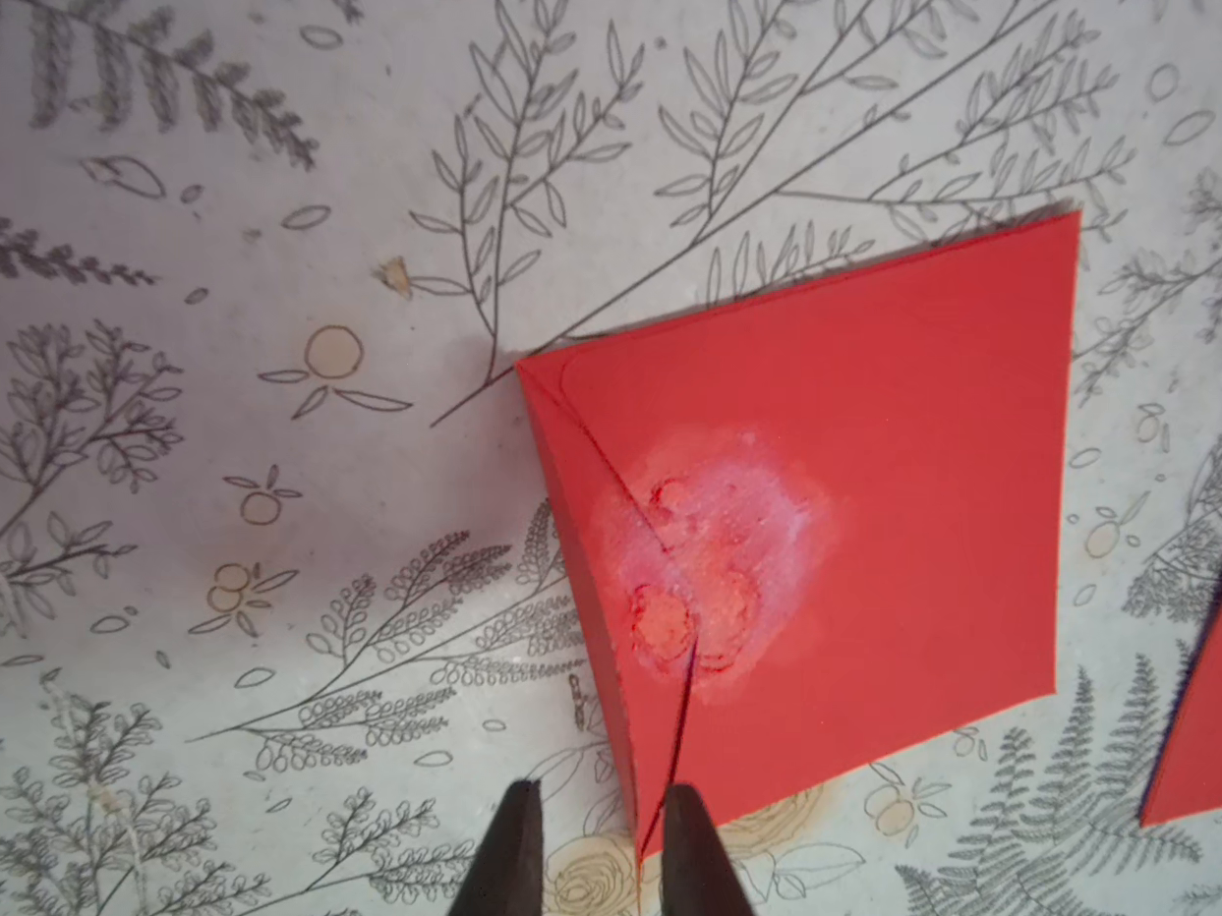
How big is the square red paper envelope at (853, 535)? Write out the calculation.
Physical size ≈ 10.6 cm
Edge pixels: (578, 607), (1061, 481)
Size in the image = sqrt((1061 - 578)^2 + (607 - 481)^2) = 499 px
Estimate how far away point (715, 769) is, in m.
0.142
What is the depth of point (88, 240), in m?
0.089
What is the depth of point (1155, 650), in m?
0.168
